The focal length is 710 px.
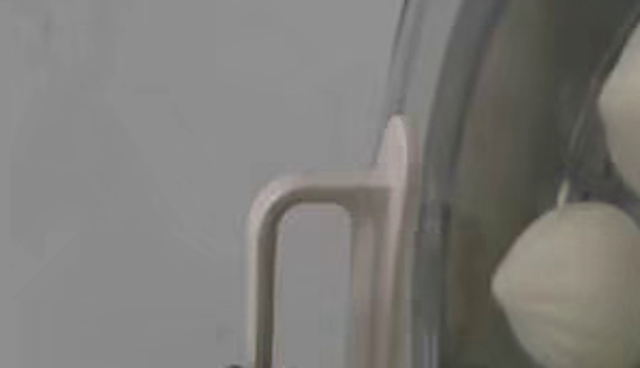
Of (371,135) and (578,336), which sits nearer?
(578,336)

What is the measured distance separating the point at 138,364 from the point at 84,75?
22.6 centimetres

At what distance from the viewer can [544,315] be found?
1.003 feet

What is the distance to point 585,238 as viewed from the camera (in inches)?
12.01

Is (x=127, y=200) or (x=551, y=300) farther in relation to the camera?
(x=127, y=200)

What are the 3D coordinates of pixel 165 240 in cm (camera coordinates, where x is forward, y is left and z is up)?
(52.6, 11.8, -4.3)

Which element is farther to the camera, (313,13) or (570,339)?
(313,13)

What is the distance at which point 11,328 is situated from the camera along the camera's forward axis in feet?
1.687

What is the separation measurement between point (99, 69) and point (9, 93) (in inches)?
2.74

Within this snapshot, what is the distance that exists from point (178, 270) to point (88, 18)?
200 mm

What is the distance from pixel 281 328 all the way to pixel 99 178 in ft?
0.596

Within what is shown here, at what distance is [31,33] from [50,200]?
0.407 feet

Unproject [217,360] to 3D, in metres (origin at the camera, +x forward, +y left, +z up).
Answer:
(0.541, 0.081, -0.138)

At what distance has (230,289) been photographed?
0.537 m

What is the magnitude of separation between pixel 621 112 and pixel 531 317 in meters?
0.107

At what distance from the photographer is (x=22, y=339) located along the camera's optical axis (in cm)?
51.6

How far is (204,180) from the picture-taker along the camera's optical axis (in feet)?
1.728

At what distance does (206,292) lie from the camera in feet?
1.753

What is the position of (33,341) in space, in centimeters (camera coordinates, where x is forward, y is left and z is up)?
(51.8, 22.3, -12.2)

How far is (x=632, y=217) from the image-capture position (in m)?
0.308

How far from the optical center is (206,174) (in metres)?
0.526
